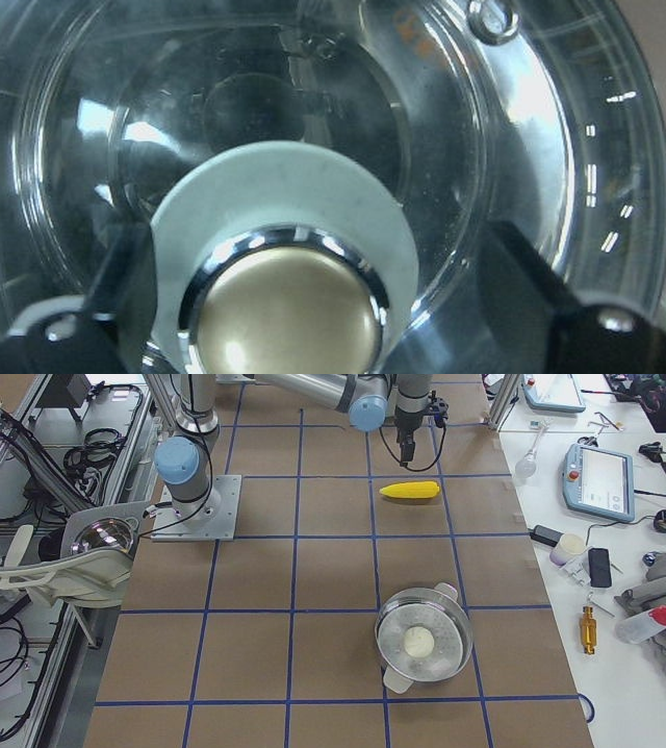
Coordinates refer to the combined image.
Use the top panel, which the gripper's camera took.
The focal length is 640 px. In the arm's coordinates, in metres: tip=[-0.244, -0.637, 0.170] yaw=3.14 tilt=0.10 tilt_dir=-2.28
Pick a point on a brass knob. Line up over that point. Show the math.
Brass knob: pixel (286, 319)
Where the gripper would land: (316, 251)
Error right in the picture ≈ -0.009 m
Error up in the picture ≈ -0.002 m
Picture right, in the arm's axes = (cos(yaw), sin(yaw)) = (cos(3.14), sin(3.14)) = (-1.000, 0.002)
Picture up, in the arm's axes = (-sin(yaw), cos(yaw)) = (-0.002, -1.000)
Move = error right × picture right + error up × picture up = -0.009 × (-1.000, 0.002) + (-0.002) × (-0.002, -1.000) = (0.009, 0.002) m
Target = tip + move = (-0.244, -0.637) + (0.009, 0.002) = (-0.235, -0.635) m
Length of the move = √(0.009² + 0.002²) = 0.009 m
Lined up before moving (within 0.02 m)? 0.009 < 0.02, so yes
